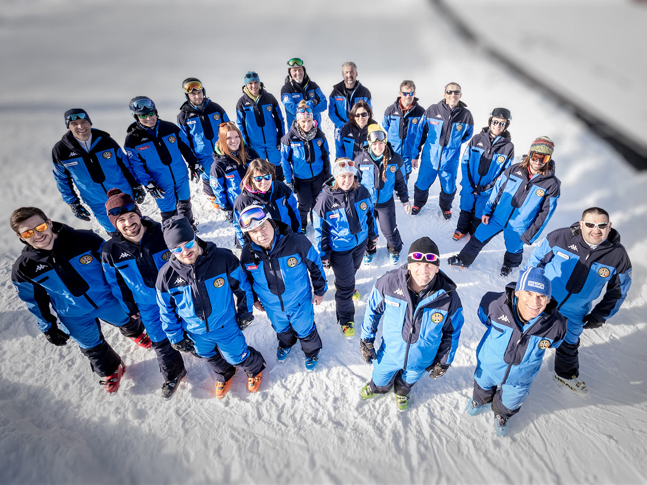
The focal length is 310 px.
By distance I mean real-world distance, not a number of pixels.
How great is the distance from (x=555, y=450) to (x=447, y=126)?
4.64 meters

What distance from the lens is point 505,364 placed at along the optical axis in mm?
2902

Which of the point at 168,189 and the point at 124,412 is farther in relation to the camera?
the point at 168,189

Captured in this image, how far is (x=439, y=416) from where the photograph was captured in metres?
3.49

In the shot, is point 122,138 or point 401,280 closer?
point 401,280

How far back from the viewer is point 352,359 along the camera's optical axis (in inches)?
160

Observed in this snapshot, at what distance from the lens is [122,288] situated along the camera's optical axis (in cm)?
346

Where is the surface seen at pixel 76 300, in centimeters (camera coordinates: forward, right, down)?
(335, -266, 62)

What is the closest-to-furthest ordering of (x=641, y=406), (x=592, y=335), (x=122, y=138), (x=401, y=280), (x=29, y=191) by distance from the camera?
(x=401, y=280), (x=641, y=406), (x=592, y=335), (x=29, y=191), (x=122, y=138)

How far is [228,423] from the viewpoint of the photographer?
349cm

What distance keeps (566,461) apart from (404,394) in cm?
165

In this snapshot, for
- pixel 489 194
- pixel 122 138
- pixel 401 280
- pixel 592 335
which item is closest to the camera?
pixel 401 280

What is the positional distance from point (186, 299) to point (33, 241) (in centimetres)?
166

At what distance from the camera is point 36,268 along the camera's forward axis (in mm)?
3121

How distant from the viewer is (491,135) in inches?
192

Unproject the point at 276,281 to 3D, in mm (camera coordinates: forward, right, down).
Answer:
(3201, -488, 404)

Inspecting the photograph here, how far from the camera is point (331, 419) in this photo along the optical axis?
3.49 m

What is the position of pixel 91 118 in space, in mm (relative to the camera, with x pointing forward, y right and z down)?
(10953, -8152, -4373)

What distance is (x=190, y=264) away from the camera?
2.90 meters

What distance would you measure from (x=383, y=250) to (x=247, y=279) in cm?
298

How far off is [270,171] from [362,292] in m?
2.35

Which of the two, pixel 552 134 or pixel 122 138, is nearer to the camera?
pixel 552 134

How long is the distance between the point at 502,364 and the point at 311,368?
2.14 m
